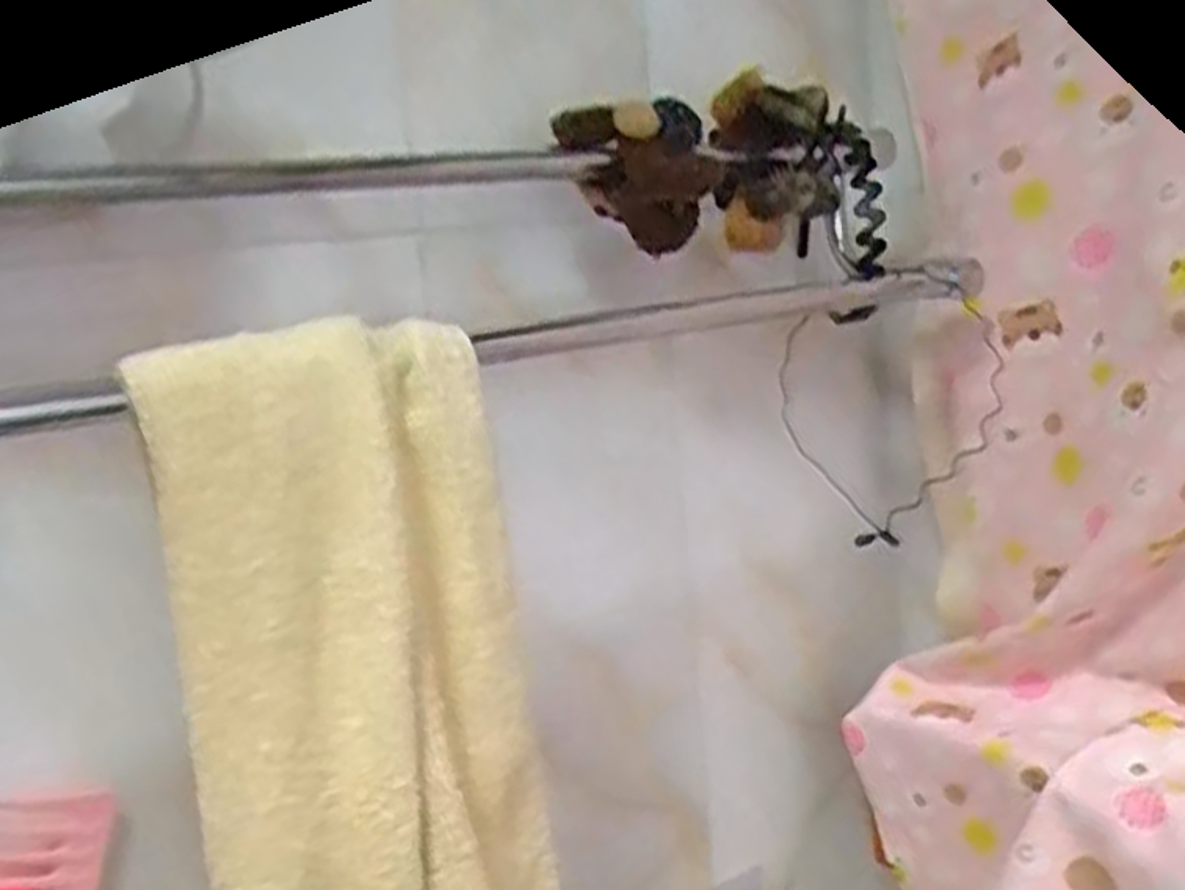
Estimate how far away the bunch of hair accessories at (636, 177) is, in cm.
55.2
